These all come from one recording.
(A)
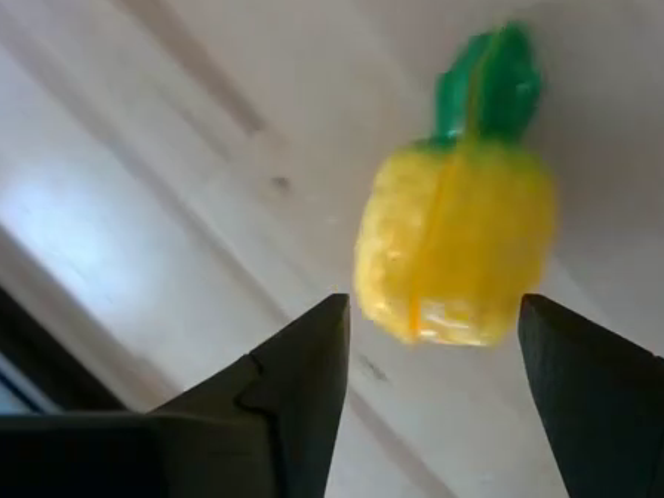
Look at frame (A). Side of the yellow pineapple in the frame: right.
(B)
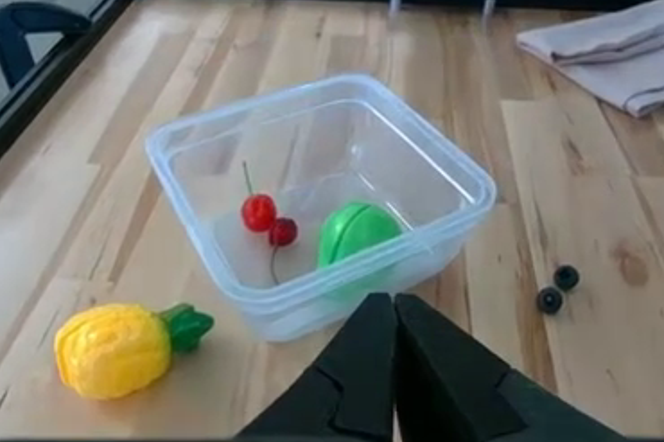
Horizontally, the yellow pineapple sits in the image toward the left.
